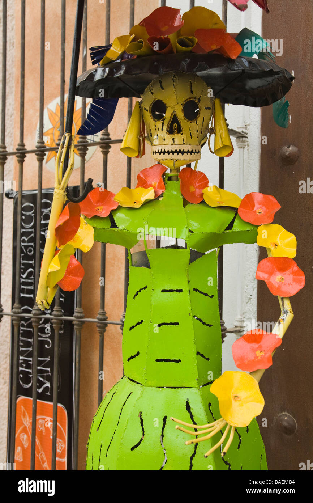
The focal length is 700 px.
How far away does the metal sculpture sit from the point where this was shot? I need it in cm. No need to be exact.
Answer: Looks like 176 cm.
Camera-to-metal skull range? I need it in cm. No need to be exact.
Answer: About 179 cm.
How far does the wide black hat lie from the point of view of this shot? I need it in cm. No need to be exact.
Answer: Close to 171 cm.
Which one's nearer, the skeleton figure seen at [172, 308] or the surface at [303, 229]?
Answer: The closer one is the skeleton figure seen at [172, 308].
